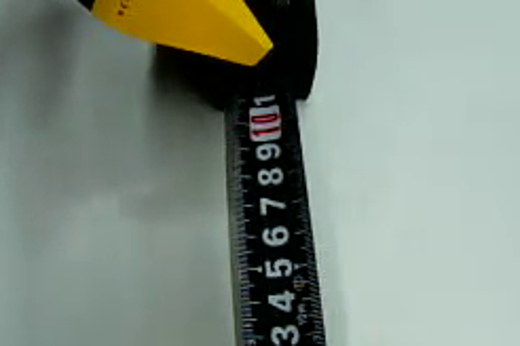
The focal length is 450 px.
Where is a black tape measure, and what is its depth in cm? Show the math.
Position in the image: (280, 319)
Endpoints: (233, 274), (315, 268)
Size in the image = √((315 − 233)² + (274 − 268)²) = 82 px
True size ≈ 2.2 cm
Depth = focal length × true size / size in the image = 450 × 2.2 / 82 = 12.1 cm
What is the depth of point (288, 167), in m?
0.131
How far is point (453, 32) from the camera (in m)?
0.182
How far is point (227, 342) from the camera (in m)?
0.142
